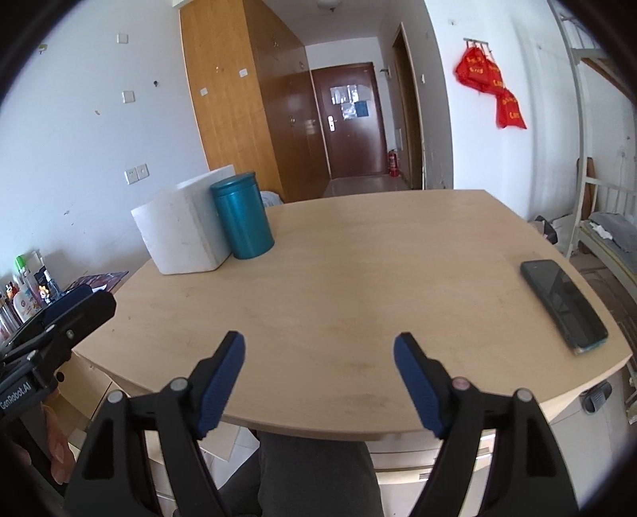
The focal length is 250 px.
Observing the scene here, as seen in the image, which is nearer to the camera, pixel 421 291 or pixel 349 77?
pixel 421 291

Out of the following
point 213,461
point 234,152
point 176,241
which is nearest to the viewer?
point 176,241

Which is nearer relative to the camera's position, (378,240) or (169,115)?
(378,240)

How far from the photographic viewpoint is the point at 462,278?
0.905 ft

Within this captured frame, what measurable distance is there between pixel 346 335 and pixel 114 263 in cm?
128.0

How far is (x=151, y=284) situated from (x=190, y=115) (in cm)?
171.7

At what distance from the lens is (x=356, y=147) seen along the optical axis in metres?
3.71

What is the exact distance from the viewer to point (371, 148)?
12.053 ft

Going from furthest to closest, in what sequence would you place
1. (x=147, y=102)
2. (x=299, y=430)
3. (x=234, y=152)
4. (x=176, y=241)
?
(x=234, y=152) > (x=147, y=102) > (x=176, y=241) > (x=299, y=430)

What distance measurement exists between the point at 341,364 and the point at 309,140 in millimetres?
3027

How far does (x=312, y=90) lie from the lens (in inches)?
123.45

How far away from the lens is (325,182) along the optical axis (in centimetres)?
356.2

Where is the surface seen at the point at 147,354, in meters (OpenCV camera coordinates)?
(-0.233, 0.114, 0.257)

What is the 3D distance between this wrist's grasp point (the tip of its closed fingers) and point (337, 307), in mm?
154

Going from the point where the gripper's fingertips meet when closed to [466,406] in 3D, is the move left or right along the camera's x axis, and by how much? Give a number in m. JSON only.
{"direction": "right", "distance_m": 0.046}

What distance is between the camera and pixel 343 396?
7.31 inches

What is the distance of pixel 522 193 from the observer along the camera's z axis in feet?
4.35

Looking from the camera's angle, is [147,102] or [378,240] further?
[147,102]

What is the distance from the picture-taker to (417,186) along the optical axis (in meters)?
2.84

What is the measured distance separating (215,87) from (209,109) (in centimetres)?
19.5

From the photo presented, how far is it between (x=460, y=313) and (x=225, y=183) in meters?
0.39

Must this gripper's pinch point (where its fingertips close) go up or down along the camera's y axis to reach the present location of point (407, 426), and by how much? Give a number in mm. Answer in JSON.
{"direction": "down", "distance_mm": 82}

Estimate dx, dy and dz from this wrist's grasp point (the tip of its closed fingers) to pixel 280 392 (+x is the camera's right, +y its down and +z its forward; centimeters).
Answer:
(-3.5, 7.3, 6.9)

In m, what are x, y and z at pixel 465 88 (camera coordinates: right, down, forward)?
(0.951, -1.189, 1.029)

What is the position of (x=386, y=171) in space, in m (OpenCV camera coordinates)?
(1.167, -1.708, 3.851)

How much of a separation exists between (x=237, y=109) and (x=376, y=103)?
2.80 meters

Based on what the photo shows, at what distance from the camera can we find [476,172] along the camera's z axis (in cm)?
134.9
